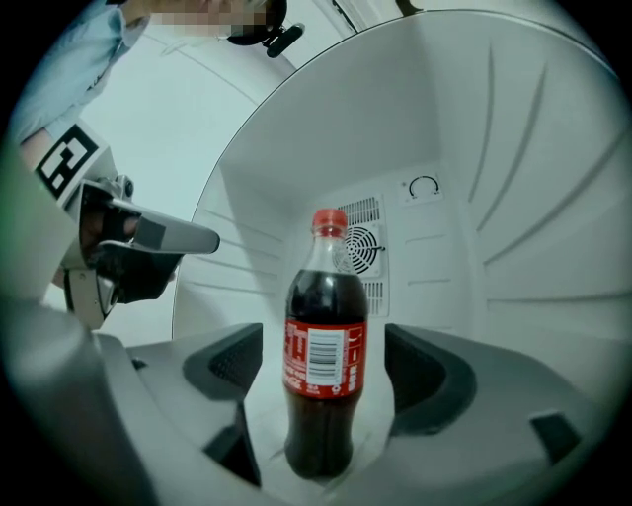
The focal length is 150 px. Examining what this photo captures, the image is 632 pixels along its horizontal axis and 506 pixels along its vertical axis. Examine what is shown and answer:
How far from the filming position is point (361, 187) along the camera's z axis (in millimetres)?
259

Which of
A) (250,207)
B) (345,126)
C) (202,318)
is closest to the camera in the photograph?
(345,126)

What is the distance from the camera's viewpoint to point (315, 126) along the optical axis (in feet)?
0.574

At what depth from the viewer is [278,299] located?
12.31 inches

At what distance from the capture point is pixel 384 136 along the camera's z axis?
0.573 ft

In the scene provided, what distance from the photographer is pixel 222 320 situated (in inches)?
8.73

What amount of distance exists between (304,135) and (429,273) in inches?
10.31

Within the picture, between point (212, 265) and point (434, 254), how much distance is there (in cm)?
33.9

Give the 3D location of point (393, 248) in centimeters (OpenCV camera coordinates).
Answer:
(10.7, -0.4, 20.0)

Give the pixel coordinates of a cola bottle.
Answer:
(326,347)

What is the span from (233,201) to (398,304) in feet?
1.087

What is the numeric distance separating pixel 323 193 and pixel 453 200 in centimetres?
24.2

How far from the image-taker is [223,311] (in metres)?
0.227

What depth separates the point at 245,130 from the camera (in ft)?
0.596

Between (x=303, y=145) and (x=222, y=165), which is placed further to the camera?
(x=222, y=165)

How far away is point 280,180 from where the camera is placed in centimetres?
28.5

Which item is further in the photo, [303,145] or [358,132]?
[303,145]

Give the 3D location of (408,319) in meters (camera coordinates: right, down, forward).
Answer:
(0.118, 0.089, 0.168)
